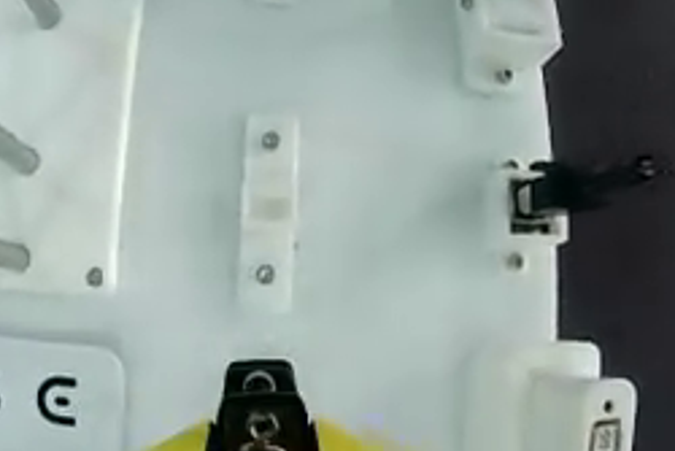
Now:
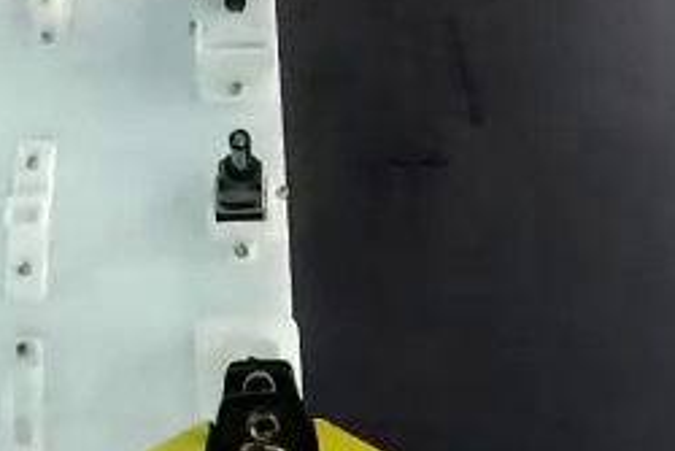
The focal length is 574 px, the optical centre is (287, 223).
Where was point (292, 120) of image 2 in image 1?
[553, 117]
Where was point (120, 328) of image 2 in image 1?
[381, 348]
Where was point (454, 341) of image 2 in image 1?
out of view
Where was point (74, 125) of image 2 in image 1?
[319, 100]
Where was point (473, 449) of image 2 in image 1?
out of view
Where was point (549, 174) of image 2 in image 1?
out of view
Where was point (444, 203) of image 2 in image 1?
out of view
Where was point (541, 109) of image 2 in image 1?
out of view
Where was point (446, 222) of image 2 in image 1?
out of view
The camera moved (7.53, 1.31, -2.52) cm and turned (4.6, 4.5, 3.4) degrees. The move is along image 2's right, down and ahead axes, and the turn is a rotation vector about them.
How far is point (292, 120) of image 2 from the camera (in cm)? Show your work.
Match in image 1: (553, 117)
Lens distortion: too large to triangulate
Estimated depth ≈ 22.3 cm
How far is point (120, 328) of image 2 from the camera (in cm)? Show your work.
Match in image 1: (381, 348)
Lens distortion: too large to triangulate
Estimated depth ≈ 19.0 cm
